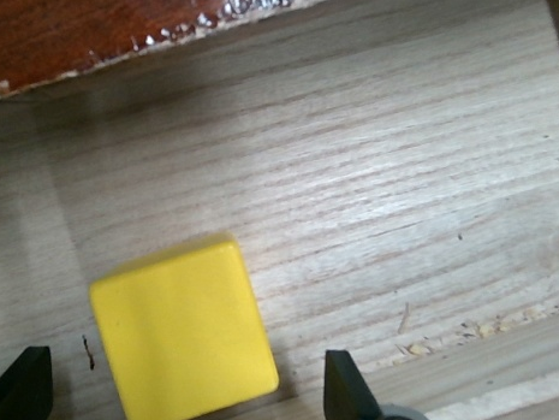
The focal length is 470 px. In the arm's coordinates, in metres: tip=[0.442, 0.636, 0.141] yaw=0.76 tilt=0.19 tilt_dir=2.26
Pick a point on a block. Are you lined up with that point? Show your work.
Block: pixel (184, 335)
Spot straight below the gripper: (192, 361)
Offset right in the image ≈ -0.002 m
Offset up in the image ≈ 0.014 m
Image right, in the arm's axes = (cos(yaw), sin(yaw)) = (cos(0.76), sin(0.76)) = (0.725, 0.689)
Image up, in the arm's axes = (-sin(yaw), cos(yaw)) = (-0.689, 0.725)
Move = offset right × image right + offset up × image up = -0.002 × (0.725, 0.689) + 0.014 × (-0.689, 0.725) = (-0.011, 0.009) m
Target = tip + move = (0.442, 0.636) + (-0.011, 0.009) = (0.431, 0.645) m
Length of the move = √((-0.011)² + 0.009²) = 0.014 m
Lined up (within 0.02 m)? 0.014 < 0.02, so yes
